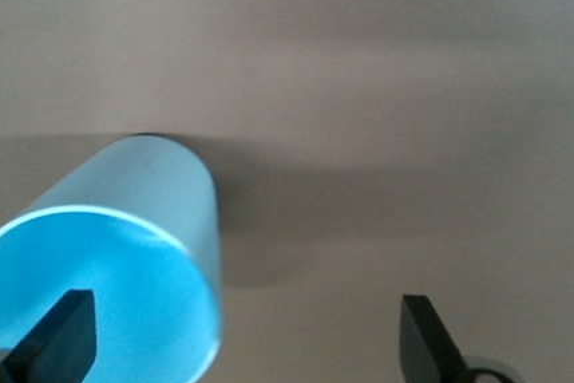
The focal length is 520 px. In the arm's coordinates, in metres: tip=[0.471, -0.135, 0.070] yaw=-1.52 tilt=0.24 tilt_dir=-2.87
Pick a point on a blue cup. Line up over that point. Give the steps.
Blue cup: at (123, 231)
Going straight down, the gripper lands at: (249, 209)
Error right in the image ≈ -0.059 m
Error up in the image ≈ -0.009 m
Image right, in the arm's axes = (cos(yaw), sin(yaw)) = (cos(-1.52), sin(-1.52)) = (0.051, -0.999)
Image up, in the arm's axes = (-sin(yaw), cos(yaw)) = (0.999, 0.051)
Move = error right × image right + error up × image up = -0.059 × (0.051, -0.999) + (-0.009) × (0.999, 0.051) = (-0.012, 0.058) m
Goal = tip + move = (0.471, -0.135) + (-0.012, 0.058) = (0.459, -0.077) m
Distance to move = √((-0.012)² + 0.058²) = 0.059 m
Lined up before the move (within 0.02 m)? 0.059 ≥ 0.02, so no
